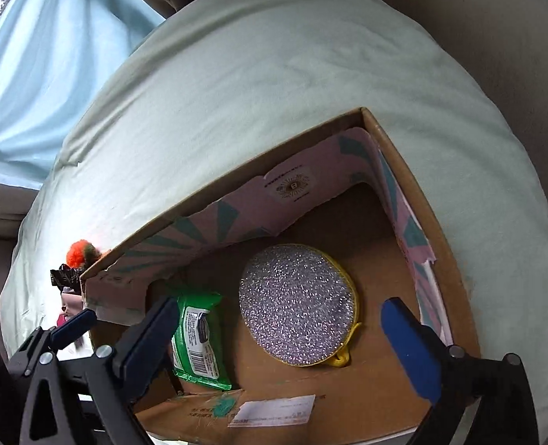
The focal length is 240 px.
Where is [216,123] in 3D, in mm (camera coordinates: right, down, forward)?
(-73, -126, 283)

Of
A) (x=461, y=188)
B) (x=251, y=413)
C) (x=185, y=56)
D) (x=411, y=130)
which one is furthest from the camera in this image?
(x=185, y=56)

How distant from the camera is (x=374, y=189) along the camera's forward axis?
0.184m

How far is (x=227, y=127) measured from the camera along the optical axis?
273 millimetres

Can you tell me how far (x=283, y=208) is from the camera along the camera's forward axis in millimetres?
179

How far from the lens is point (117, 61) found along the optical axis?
0.593m

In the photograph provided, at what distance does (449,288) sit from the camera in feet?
0.275

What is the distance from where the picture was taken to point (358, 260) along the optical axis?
18.3 centimetres

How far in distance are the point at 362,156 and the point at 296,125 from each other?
0.113 m

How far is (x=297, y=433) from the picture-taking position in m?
0.102

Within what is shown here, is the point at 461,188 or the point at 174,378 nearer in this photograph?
the point at 461,188

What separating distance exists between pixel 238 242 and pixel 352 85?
7.87 inches

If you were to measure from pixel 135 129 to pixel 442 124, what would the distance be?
1.510 feet

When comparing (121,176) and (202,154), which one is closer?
(202,154)

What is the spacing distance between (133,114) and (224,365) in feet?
1.513

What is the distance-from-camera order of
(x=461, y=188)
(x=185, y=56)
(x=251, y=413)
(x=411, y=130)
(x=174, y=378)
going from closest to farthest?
(x=251, y=413), (x=461, y=188), (x=411, y=130), (x=174, y=378), (x=185, y=56)

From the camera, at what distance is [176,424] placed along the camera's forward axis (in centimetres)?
14.2

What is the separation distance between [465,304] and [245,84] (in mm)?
320

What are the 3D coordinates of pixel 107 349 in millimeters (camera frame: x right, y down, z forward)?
(-62, 46, 64)

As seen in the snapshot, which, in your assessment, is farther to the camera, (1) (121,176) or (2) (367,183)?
(1) (121,176)

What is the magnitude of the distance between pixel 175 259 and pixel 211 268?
0.039m

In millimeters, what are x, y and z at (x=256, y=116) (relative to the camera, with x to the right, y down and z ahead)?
(-21, -121, 258)

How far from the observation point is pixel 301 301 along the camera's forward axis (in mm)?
187
